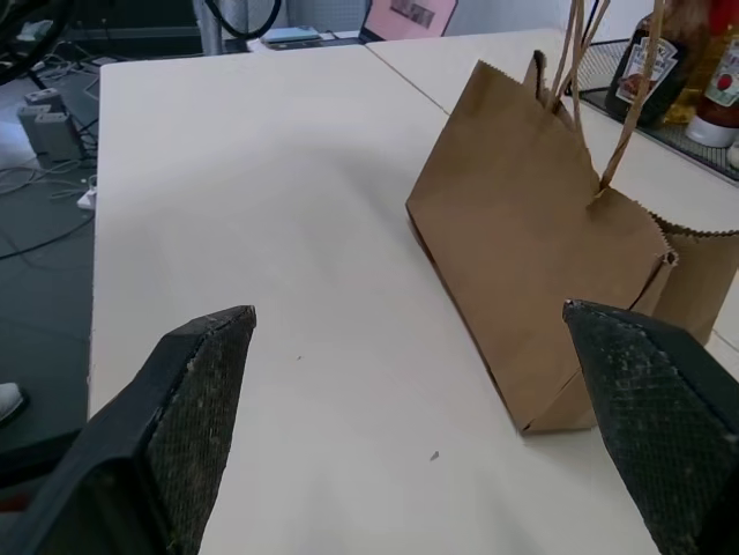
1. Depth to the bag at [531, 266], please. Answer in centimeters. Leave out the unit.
25.0
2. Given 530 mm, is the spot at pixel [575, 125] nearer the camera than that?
Yes.
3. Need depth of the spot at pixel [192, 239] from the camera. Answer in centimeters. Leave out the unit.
34.9
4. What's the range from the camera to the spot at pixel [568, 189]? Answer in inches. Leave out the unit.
9.2
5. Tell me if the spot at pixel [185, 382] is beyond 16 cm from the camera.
No.
